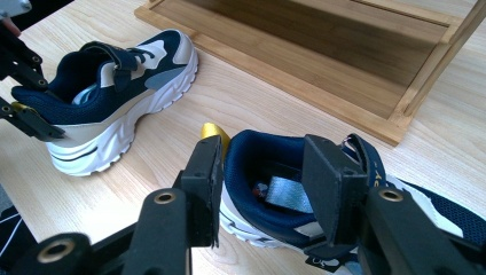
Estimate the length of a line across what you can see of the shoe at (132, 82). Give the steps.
Actual size: about 18.3 cm
Edge pixels: (60, 127), (193, 45)
Size in the image = sqrt((193 - 60)^2 + (127 - 45)^2) = 156 px
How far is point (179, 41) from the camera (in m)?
0.32
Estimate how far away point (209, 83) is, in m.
0.34
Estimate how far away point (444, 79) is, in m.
0.29
